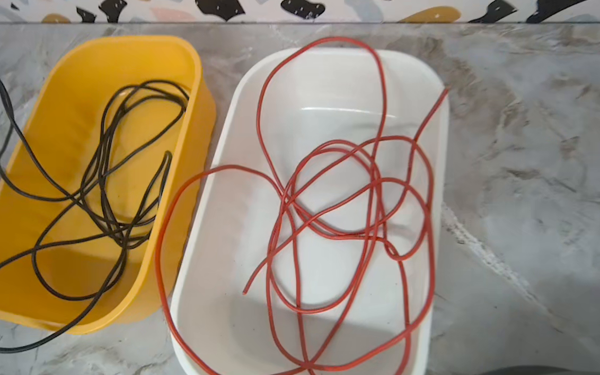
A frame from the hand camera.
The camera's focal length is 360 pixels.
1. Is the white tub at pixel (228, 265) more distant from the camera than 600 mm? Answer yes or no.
No.
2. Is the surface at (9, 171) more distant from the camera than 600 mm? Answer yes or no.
No.
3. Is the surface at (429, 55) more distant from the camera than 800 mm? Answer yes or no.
No.
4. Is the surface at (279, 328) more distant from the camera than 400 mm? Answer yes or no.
No.
